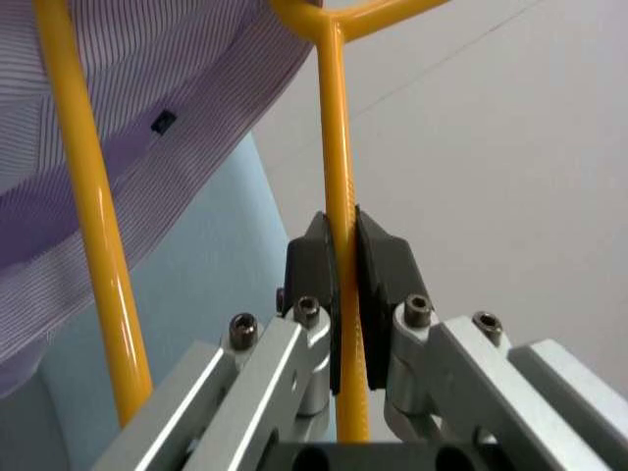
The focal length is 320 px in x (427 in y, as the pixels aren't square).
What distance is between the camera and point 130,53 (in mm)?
143

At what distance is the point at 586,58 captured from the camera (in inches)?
24.58

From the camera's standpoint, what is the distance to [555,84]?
2.051 ft

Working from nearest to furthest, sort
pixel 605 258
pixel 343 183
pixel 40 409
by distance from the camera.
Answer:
pixel 343 183 → pixel 40 409 → pixel 605 258

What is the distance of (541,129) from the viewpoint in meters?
0.620

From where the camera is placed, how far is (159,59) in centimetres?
15.1

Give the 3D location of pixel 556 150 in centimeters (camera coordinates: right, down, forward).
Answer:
(47.8, -12.7, 61.4)

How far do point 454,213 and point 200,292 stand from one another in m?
0.478

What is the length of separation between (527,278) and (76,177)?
0.693 m

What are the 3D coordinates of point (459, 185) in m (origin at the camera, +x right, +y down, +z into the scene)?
(0.292, -0.076, 0.623)

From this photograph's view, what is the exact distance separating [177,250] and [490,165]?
0.587m

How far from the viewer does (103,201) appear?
0.403 feet

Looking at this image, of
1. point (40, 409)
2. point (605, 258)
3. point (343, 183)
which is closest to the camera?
point (343, 183)

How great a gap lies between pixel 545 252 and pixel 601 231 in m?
0.108

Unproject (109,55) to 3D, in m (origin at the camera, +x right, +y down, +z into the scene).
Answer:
(-0.089, -0.060, 0.139)

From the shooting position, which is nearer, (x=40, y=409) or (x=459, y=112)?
(x=40, y=409)

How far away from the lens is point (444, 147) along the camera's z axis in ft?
2.077

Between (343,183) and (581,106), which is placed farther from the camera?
(581,106)

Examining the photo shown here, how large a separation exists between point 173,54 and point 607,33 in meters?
0.838

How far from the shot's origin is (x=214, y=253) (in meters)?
0.500

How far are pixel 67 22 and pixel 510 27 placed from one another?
76.5cm

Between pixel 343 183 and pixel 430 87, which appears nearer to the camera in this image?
pixel 343 183

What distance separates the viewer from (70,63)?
0.127 metres
